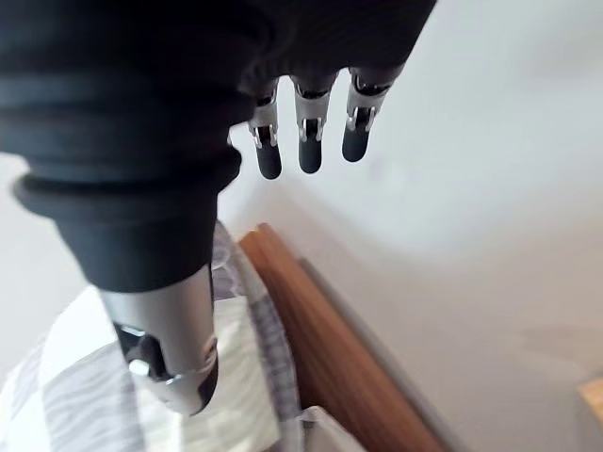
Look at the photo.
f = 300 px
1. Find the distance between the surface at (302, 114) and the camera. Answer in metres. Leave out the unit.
0.168
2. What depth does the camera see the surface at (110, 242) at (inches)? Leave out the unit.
2.4
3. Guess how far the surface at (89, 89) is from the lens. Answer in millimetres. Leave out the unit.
46
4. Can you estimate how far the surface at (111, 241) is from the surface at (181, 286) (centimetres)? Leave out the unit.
1.9
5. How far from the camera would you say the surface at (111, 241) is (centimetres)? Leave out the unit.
6.2
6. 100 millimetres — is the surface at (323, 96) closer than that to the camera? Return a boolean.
False
